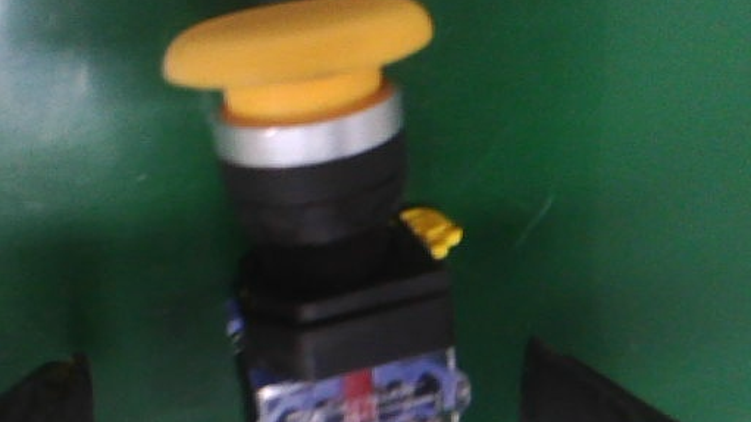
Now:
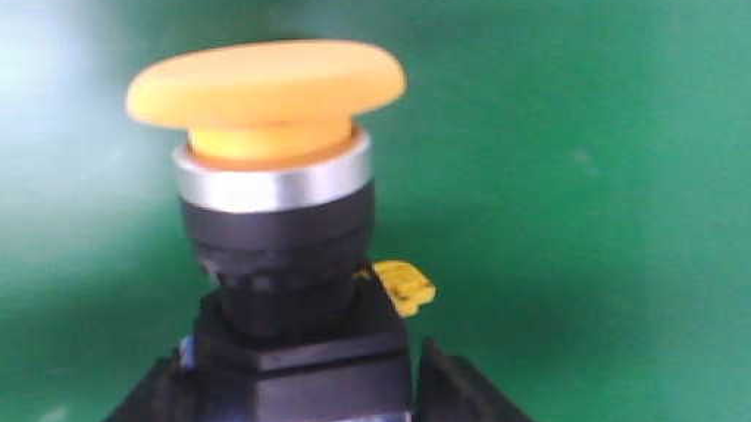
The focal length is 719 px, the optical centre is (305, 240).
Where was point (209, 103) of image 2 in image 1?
moved
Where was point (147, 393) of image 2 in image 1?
on the gripper
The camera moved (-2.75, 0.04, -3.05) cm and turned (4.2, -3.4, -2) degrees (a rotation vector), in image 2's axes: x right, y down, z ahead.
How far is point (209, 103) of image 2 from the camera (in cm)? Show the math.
In image 1: it moved, so can't triangulate
Depth by eye: about 10.1 cm
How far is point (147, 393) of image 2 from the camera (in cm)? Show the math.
In image 1: it moves with the camera, so can't triangulate
Depth by eye: about 10.5 cm
